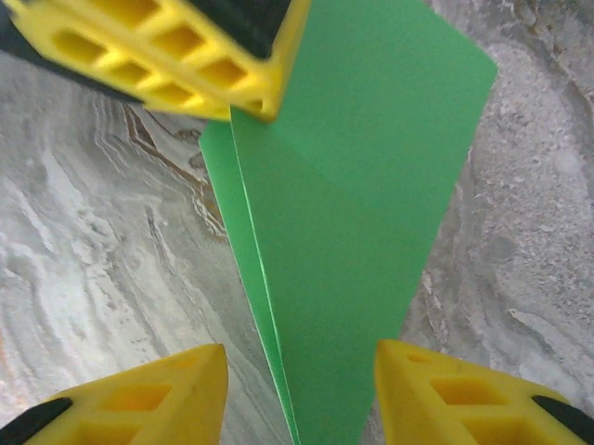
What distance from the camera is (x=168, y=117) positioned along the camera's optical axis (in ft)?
0.458

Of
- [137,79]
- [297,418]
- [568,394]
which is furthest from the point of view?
[568,394]

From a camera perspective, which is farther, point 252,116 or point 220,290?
point 220,290

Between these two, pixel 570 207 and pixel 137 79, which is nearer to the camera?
pixel 137 79

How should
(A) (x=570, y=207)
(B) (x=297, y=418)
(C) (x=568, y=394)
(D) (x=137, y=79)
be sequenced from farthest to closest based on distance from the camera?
(A) (x=570, y=207) → (C) (x=568, y=394) → (B) (x=297, y=418) → (D) (x=137, y=79)

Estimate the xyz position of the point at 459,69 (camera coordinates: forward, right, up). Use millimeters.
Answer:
(157, 70, 67)

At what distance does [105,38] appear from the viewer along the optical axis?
6.9 centimetres

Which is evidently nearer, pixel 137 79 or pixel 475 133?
pixel 137 79

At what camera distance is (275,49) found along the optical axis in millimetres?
71

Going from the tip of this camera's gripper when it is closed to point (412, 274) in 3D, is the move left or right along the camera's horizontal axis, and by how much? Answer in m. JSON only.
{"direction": "right", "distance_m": 0.041}

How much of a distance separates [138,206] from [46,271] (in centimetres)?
3.6

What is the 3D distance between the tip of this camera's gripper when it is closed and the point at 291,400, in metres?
0.025

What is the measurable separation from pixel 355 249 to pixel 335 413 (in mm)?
53

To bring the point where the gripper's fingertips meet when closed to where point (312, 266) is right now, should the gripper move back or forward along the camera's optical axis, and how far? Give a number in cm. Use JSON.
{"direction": "forward", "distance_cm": 2.2}

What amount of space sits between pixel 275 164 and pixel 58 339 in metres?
0.089

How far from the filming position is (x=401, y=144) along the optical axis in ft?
0.456

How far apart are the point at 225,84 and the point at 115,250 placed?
0.241 feet

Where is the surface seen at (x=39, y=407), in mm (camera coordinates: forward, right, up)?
(62, -45, -32)

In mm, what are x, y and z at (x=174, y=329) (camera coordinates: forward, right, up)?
(120, -41, -35)

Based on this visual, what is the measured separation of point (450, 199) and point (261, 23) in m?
0.109

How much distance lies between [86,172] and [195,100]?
62 mm

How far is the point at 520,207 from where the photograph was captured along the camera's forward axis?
14.9 centimetres

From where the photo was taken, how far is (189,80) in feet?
0.271

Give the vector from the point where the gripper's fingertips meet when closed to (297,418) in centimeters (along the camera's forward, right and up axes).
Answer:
(1.7, -0.1, -2.4)

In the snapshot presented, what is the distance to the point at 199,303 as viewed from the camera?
0.404 ft

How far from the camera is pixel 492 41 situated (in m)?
0.172

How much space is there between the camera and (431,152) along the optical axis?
0.144m
